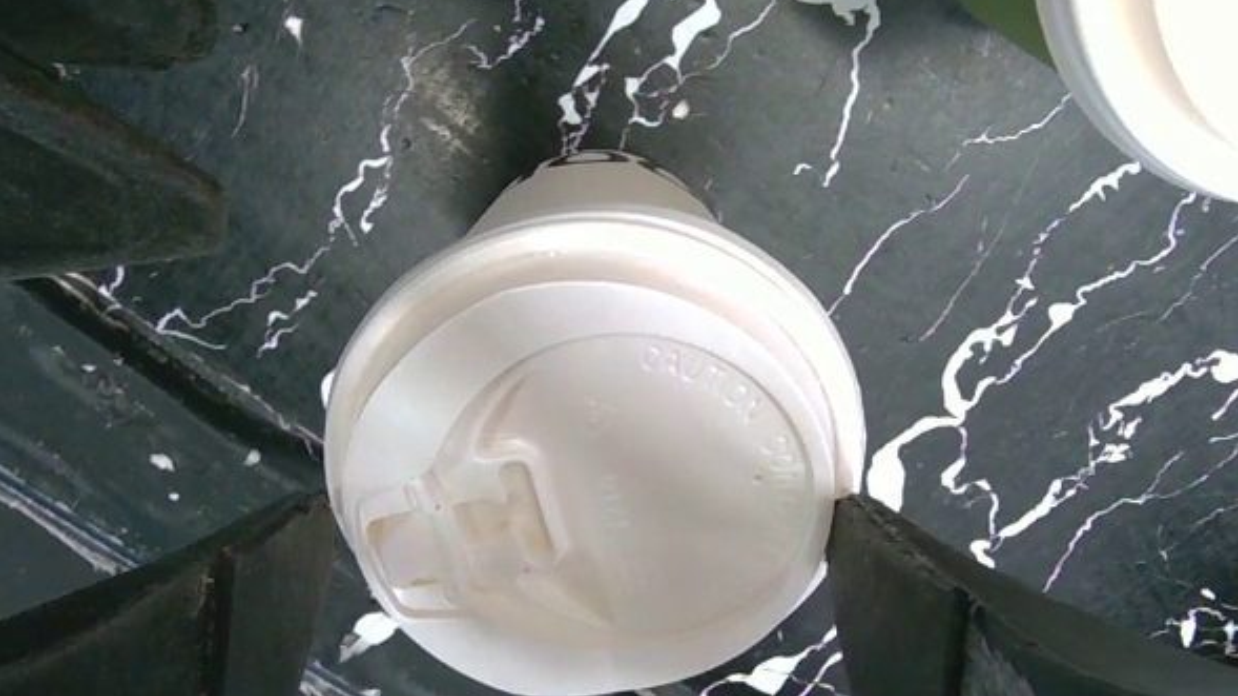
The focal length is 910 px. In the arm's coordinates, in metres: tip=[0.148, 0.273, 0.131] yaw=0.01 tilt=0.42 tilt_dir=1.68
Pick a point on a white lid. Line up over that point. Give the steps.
White lid: pixel (595, 425)
Spot straight below the gripper: (571, 510)
Offset right in the image ≈ 0.004 m
Offset up in the image ≈ 0.019 m
Image right, in the arm's axes = (cos(yaw), sin(yaw)) = (cos(0.01), sin(0.01)) = (1.000, 0.010)
Image up, in the arm's axes = (-sin(yaw), cos(yaw)) = (-0.010, 1.000)
Move = offset right * image right + offset up * image up = 0.004 * (1.000, 0.010) + 0.019 * (-0.010, 1.000) = (0.004, 0.019) m
Goal = tip + move = (0.148, 0.273) + (0.004, 0.019) = (0.152, 0.292) m
Distance to move = sqrt(0.004^2 + 0.019^2) = 0.019 m
Lined up before moving (within 0.02 m)? 0.019 < 0.02, so yes
